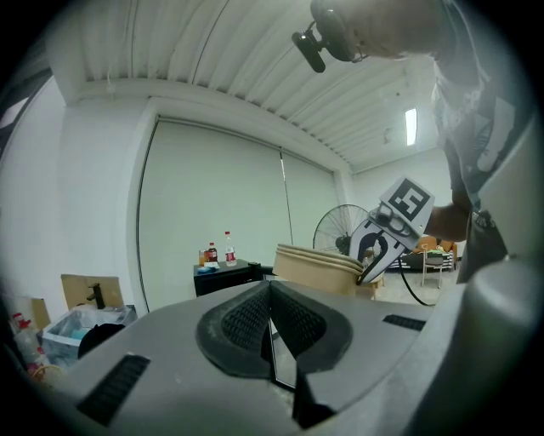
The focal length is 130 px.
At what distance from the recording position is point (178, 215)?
1.03m

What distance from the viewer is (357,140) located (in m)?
2.26

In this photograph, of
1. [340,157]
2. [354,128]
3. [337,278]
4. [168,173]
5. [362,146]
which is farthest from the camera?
[340,157]

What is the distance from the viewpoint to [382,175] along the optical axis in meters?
2.84

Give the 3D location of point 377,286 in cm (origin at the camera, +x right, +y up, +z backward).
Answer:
(141.1, -91.9, -129.7)

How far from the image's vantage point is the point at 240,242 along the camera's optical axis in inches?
52.50

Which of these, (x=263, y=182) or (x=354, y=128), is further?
(x=354, y=128)

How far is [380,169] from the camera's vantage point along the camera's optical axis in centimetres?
286.9

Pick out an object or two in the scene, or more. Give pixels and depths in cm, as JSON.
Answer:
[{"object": "container", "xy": [320, 267], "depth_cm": 18.7}]

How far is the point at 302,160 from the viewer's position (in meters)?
2.29

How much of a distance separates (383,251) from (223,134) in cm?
187.1

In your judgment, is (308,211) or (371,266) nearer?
(371,266)

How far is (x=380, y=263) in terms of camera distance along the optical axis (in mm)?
168

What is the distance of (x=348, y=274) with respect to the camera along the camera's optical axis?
0.17m

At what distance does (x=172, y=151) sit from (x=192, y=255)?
3.571 feet

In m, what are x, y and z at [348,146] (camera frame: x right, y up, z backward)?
(1.760, 1.638, -2.490)

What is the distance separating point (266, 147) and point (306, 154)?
0.89m

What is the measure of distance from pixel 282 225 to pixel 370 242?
1.50 m
